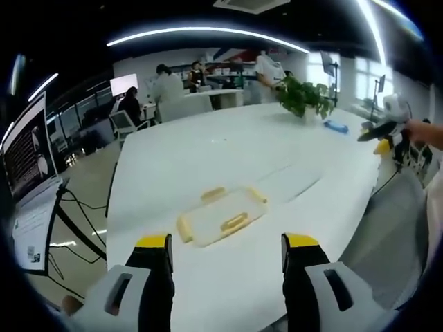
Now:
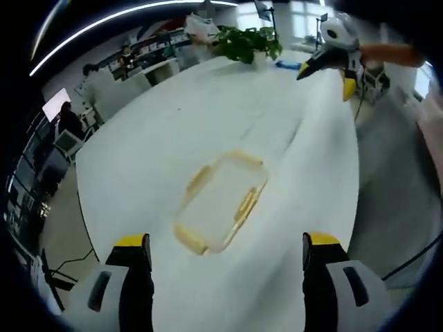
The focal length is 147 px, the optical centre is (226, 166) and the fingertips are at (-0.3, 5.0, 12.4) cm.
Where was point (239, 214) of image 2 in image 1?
[225, 226]
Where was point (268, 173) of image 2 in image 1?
[267, 211]
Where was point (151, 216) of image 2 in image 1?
[165, 207]
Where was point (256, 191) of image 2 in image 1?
[248, 217]
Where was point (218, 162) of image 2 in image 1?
[233, 190]
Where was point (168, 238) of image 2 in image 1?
[170, 224]
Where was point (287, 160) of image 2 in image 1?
[287, 207]
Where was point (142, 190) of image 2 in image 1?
[168, 187]
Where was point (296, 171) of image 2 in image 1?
[290, 217]
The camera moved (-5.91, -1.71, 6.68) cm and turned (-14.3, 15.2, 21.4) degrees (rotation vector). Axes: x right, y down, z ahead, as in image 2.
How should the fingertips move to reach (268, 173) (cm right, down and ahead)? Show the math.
In image 1: (267, 211)
Lens distortion: small
With the camera's turn undone = (267, 211) rotated by (14.3, -15.2, -21.4) degrees = (233, 163)
Disparity in x = 233 − 268 = -35 px
Pixels from centre = 233 − 226 = 7 px
Depth = (focal length × move right − pixels from centre × move ahead) ÷ disparity = (147 × (-5.91) − 7 × 6.68) ÷ (-35) = (-868.77 − 46.76) ÷ (-35) = -915.53 ÷ (-35) = 26.2 cm
Right of the camera ≈ 7.8 cm
Down from the camera ≈ 1.4 cm
From the fingertips = (right, down, depth) − fingertips = (7.8, 1.4, 26.2) − (-0.3, 5.0, 12.4) = (8.1, -3.6, 13.8) cm
If I closed now, would that point be between the fingertips? no
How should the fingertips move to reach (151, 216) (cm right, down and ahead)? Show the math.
In image 1: (165, 207)
Lens distortion: too large to triangulate
Depth ≈ 24.7 cm
Right of the camera ≈ -14.4 cm
Down from the camera ≈ 9.8 cm
From the fingertips = (right, down, depth) − fingertips = (-14.4, 9.8, 24.7) − (-0.3, 5.0, 12.4) = (-14.1, 4.8, 12.3) cm
If I closed now, would that point be between the fingertips? no
